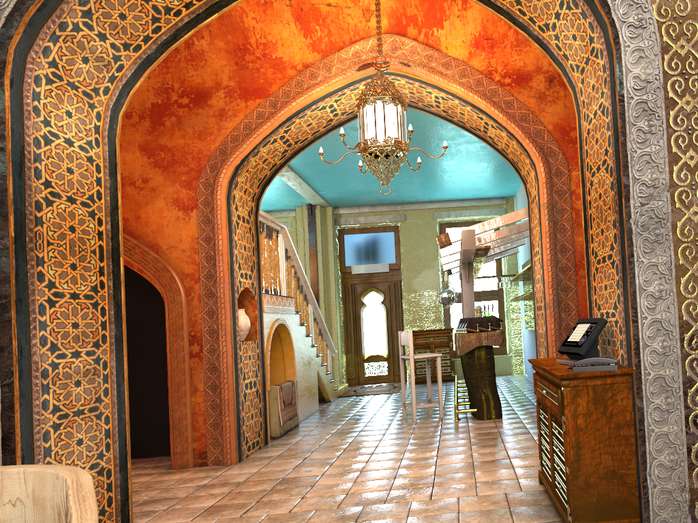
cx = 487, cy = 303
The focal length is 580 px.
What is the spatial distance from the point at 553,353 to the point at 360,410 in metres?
4.69

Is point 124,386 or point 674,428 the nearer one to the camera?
point 674,428

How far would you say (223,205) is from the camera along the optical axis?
651 centimetres

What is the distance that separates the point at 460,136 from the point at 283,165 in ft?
9.97

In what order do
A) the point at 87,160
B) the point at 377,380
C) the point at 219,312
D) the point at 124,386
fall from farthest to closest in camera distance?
the point at 377,380
the point at 219,312
the point at 124,386
the point at 87,160

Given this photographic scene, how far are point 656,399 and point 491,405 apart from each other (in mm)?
4943

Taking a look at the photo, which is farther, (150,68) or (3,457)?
(150,68)

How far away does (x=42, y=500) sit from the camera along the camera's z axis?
111 centimetres

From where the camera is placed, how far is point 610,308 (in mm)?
3980

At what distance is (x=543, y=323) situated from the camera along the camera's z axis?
277 inches

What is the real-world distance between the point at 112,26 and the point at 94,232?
1.41m

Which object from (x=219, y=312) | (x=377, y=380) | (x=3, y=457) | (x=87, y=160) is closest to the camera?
(x=3, y=457)

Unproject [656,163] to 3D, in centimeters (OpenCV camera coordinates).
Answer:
(98, -83, 345)

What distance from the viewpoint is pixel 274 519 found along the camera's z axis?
4415 mm

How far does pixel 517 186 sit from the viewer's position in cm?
1346

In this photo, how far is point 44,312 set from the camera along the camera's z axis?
3.57 metres

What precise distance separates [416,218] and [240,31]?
815 cm

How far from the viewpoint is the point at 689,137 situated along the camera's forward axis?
11.7 ft

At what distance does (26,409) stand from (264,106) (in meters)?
4.28

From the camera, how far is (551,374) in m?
3.82

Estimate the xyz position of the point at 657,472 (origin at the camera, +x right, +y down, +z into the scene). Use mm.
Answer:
(998, 990, 3381)

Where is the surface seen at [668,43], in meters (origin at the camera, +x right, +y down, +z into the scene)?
(1.08, -1.60, 3.58)
